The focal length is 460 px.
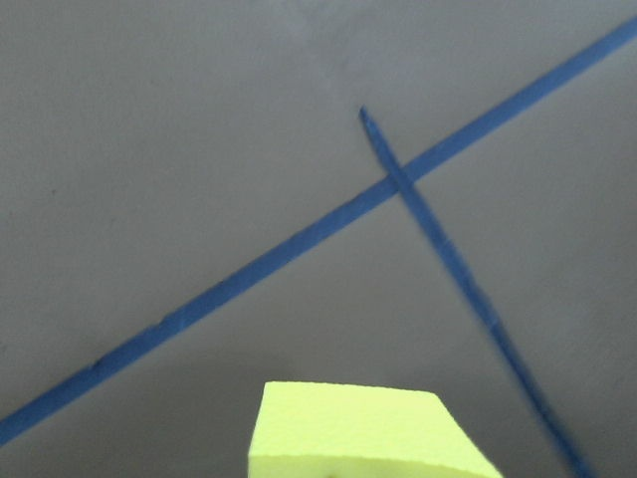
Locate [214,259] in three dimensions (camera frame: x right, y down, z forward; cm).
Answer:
(-4.9, 0.8, 21.7)

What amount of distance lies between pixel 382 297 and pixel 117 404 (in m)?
0.130

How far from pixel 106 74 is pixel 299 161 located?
0.101 metres

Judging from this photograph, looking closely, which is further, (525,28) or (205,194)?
(525,28)

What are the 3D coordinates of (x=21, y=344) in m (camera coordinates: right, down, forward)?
(-0.132, 0.045, 0.204)

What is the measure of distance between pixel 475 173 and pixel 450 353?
0.297 feet

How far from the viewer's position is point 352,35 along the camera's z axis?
0.780 feet

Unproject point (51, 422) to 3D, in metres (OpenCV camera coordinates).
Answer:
(-0.117, 0.079, 0.202)

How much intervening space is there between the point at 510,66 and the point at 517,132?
3.7cm

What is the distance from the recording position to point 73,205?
0.699 feet

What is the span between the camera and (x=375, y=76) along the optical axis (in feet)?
0.776

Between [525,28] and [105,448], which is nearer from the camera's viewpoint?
[105,448]

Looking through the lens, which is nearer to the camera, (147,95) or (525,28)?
(147,95)

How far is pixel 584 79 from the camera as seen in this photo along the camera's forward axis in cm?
24.9

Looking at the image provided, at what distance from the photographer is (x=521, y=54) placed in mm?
247

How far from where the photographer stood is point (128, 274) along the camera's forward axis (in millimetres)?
212

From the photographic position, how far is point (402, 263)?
22.6 cm

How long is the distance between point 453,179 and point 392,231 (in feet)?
0.137

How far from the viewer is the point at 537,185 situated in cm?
23.9

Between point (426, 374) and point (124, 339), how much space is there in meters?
0.141

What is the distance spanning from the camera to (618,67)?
0.827ft
